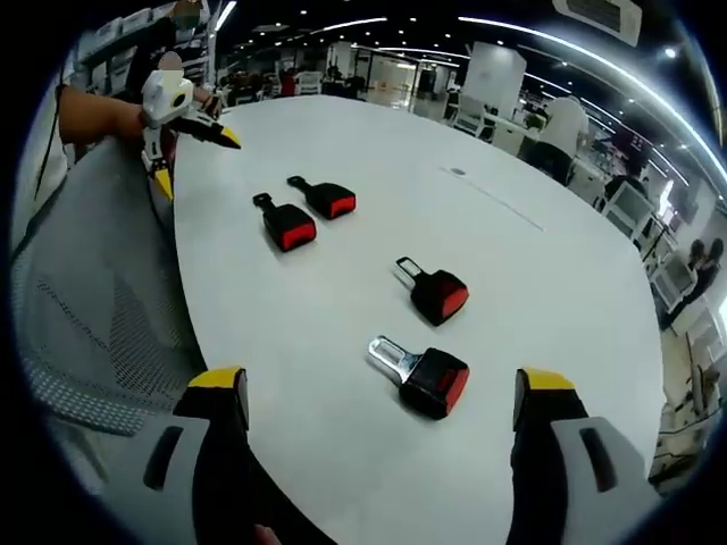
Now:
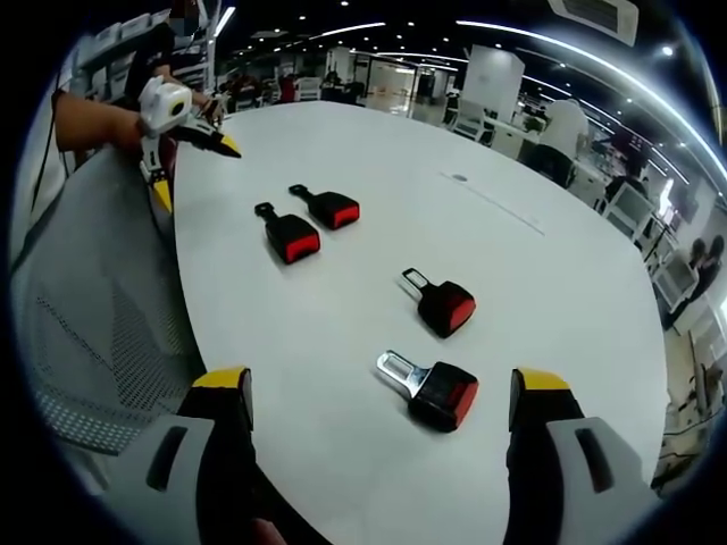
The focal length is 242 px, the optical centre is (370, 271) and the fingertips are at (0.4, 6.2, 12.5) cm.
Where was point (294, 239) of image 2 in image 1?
[291, 227]
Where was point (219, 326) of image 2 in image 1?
[218, 316]
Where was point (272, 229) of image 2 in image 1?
[269, 219]
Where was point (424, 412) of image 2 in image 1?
[415, 398]
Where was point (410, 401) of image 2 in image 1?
[401, 386]
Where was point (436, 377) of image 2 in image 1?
[428, 363]
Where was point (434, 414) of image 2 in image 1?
[425, 399]
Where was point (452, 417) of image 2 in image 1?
[443, 403]
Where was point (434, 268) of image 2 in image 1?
[429, 257]
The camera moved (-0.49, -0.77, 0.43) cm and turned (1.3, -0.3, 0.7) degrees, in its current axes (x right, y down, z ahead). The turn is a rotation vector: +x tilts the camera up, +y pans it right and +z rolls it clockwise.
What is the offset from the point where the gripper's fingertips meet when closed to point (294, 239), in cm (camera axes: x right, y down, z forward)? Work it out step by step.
In image 1: (291, 227)
Lens distortion: small
Corrected for the turn = (291, 227) rotated by (-1.3, 0.3, -0.7) degrees = (292, 234)
Shift in y = 234 - 239 = -5 px, too small to triangulate
Depth by eye ≈ 28.3 cm
Right of the camera ≈ -9.2 cm
Down from the camera ≈ -4.0 cm
From the fingertips = (right, down, depth) - fingertips = (-9.2, -4.0, 28.3) - (0.4, 6.2, 12.5) = (-9.6, -10.2, 15.8) cm
Between the fingers? no
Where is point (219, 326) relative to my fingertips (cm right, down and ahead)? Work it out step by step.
In image 1: (218, 316)
Lens distortion: too large to triangulate
Depth by eye ≈ 21.9 cm
Right of the camera ≈ -16.2 cm
Down from the camera ≈ 5.9 cm
From the fingertips = (right, down, depth) - fingertips = (-16.2, 5.9, 21.9) - (0.4, 6.2, 12.5) = (-16.6, -0.3, 9.4) cm
Between the fingers? no
